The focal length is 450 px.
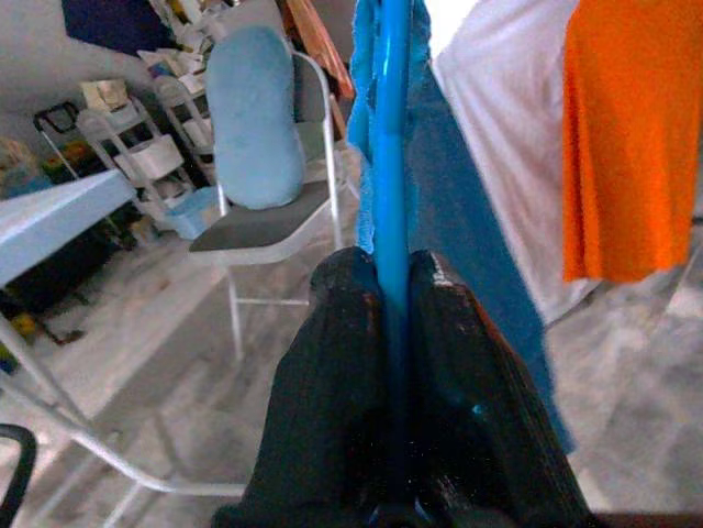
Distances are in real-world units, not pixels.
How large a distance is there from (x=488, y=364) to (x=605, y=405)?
94.9cm

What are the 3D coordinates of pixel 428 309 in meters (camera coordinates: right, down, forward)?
(0.012, 0.008, 0.071)

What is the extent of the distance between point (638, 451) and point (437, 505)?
35.51 inches

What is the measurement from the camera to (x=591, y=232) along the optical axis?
78.3 cm

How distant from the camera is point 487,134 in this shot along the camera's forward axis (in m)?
0.826

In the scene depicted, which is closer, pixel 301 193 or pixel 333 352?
pixel 333 352

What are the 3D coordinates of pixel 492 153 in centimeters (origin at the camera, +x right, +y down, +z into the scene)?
(26.6, -20.1, 83.4)

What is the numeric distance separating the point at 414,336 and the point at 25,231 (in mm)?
663

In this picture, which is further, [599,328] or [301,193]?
[301,193]

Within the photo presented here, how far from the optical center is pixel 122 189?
2.197 feet

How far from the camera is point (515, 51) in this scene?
75.0 cm

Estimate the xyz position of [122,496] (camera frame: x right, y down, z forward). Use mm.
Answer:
(-563, 580, 1093)

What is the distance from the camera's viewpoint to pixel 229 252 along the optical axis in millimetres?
1062

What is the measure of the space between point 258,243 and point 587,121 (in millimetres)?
698

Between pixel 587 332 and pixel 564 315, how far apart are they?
7.3cm

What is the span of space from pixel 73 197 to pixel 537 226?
77.7cm

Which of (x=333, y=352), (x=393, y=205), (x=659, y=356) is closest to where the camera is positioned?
(x=333, y=352)

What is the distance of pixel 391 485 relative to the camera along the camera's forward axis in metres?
0.067

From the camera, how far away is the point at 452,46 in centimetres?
74.2

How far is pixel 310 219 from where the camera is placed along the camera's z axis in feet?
3.447

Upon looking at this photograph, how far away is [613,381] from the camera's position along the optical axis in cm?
87.6

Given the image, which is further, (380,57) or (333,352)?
(380,57)

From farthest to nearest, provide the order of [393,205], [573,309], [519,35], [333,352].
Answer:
[573,309] → [519,35] → [393,205] → [333,352]
